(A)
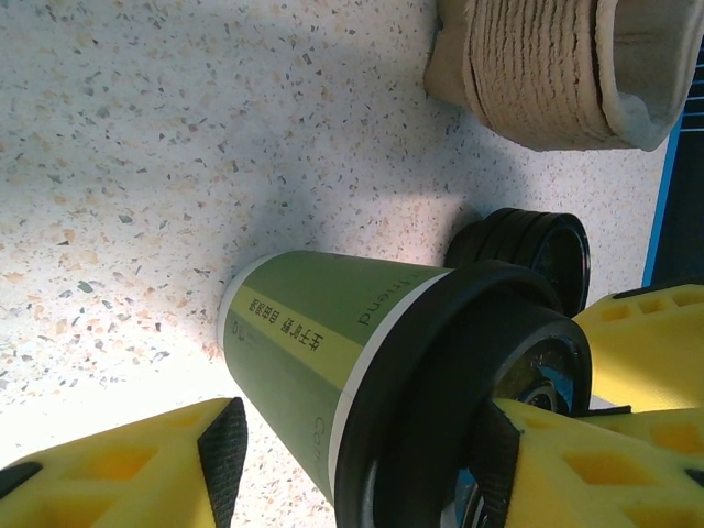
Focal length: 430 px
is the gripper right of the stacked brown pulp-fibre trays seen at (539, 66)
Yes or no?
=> No
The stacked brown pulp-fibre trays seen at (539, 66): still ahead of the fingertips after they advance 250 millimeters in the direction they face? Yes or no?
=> No
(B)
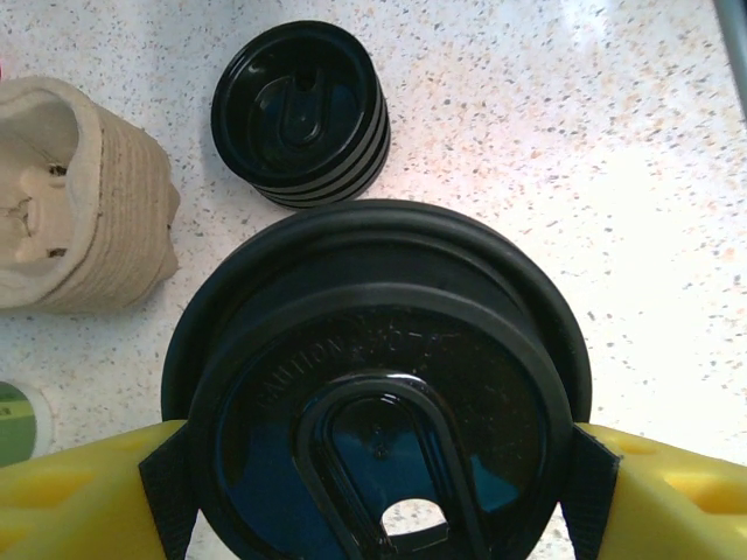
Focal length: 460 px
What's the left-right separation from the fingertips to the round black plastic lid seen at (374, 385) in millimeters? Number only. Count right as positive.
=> -1
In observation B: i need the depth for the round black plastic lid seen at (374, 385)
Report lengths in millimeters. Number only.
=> 80
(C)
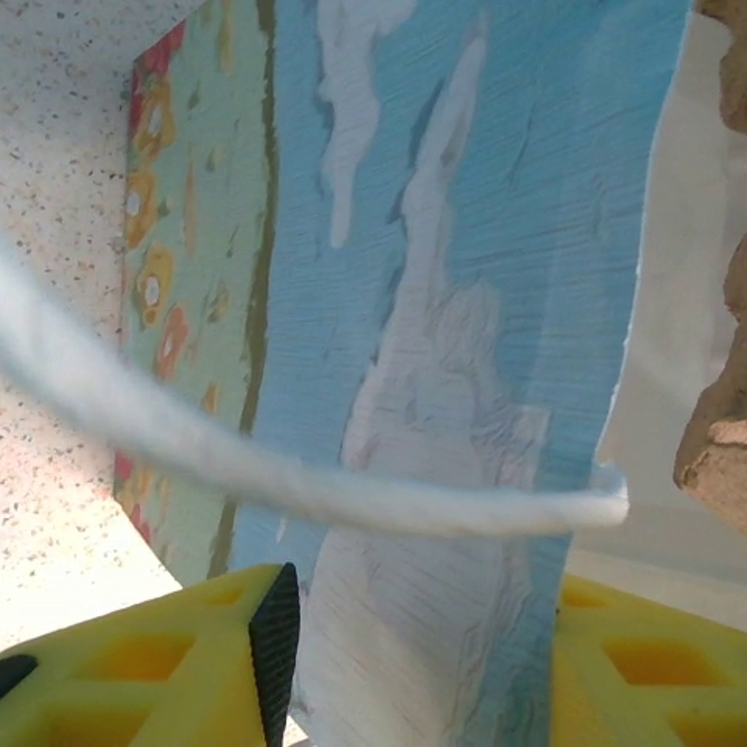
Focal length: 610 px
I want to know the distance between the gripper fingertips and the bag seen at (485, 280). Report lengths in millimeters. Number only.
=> 49
